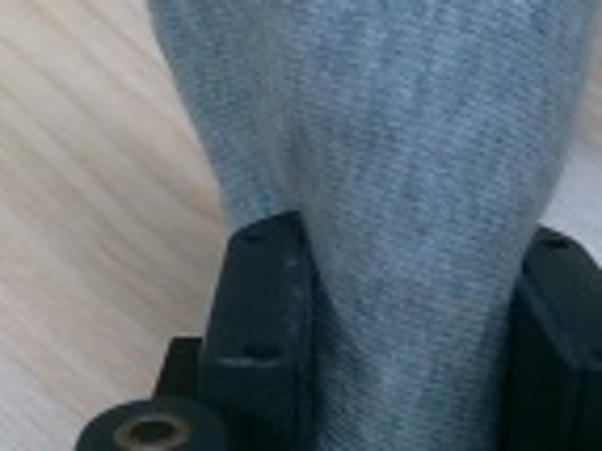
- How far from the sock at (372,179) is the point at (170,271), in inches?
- 3.2 inches or so.
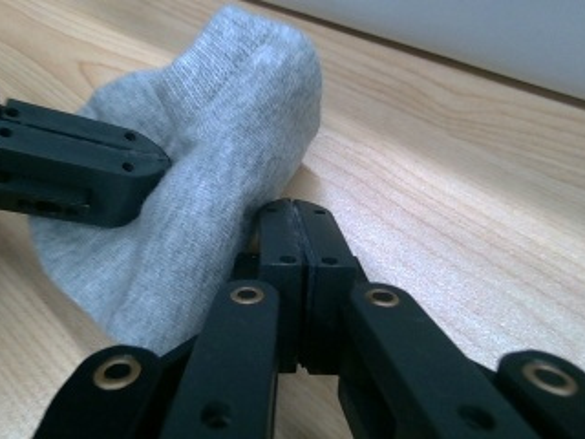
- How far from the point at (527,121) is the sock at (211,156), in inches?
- 4.2 inches or so.
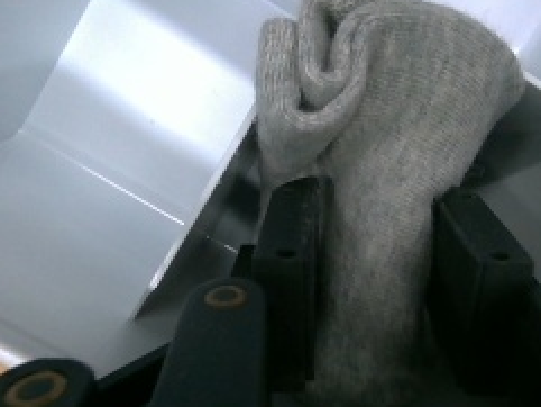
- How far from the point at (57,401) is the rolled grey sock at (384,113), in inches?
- 2.4 inches or so.
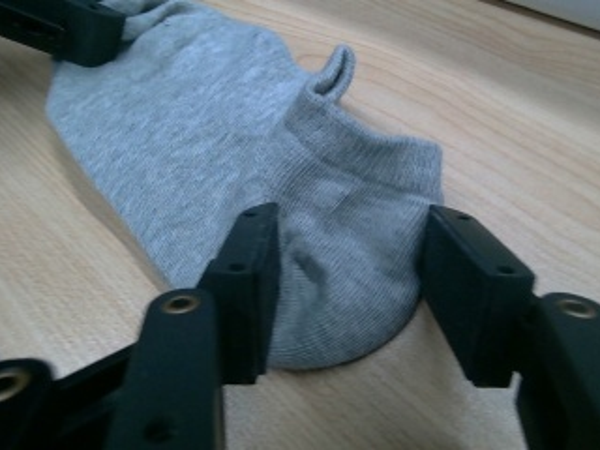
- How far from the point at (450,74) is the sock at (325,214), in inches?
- 3.5 inches or so.
